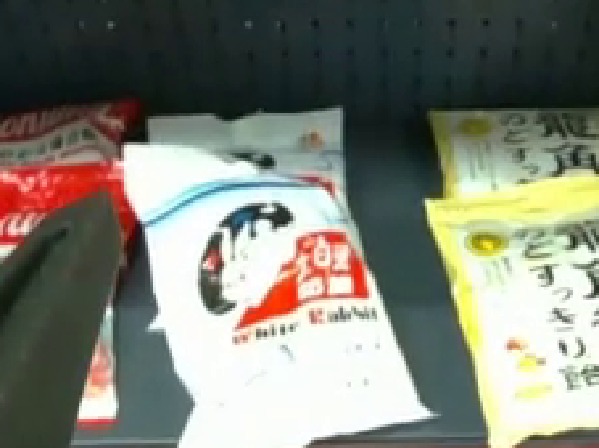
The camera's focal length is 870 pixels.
How far apart are point (386, 83) and point (88, 54) in real space, point to point?
204 mm
How far does point (436, 259) sit from point (3, 209)?
259 mm
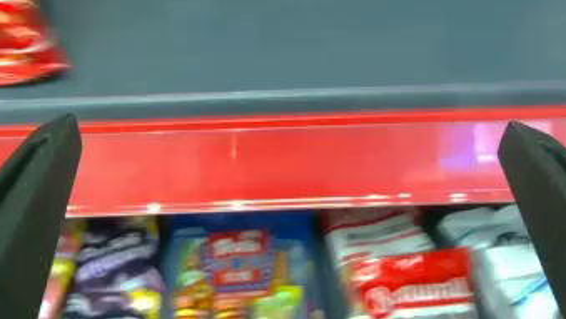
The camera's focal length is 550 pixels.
How far apart are point (266, 182) and point (261, 246) in real space, point to point?
367 mm
How far does point (528, 47) sit from point (137, 137)?
169 mm
